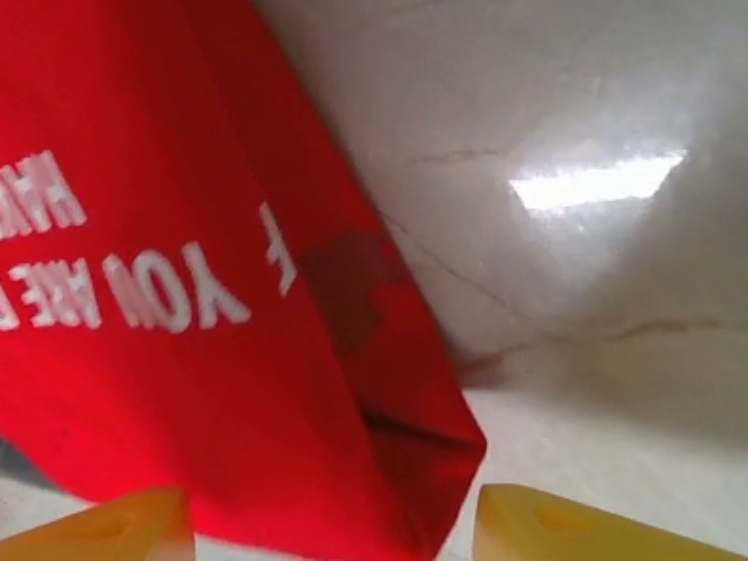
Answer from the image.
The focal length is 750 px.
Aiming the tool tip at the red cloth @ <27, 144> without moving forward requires 0.034m left and 0.046m up.
